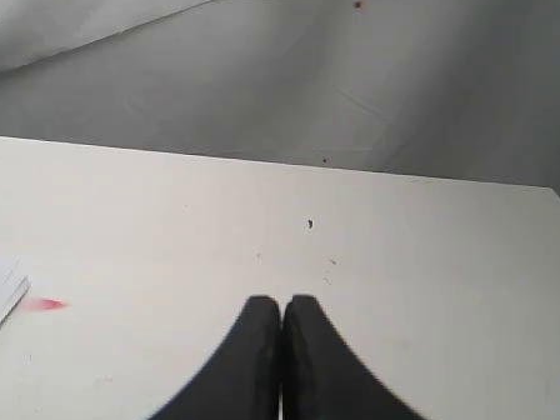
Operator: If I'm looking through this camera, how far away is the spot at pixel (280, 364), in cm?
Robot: 10.2 cm
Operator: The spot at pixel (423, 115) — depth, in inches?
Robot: 36.9 in
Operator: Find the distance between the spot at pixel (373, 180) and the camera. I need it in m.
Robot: 0.679 m
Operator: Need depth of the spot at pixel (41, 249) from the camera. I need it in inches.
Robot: 19.6 in
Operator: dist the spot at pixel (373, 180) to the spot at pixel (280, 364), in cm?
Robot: 58.9 cm
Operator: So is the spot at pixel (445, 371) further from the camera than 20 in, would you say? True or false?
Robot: False
